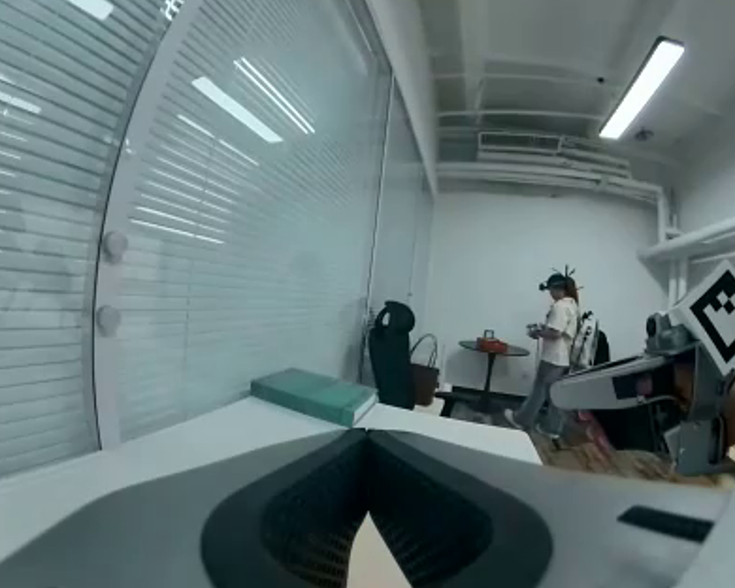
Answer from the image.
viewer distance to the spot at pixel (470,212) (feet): 11.7
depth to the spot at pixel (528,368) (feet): 10.4
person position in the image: (556,345)
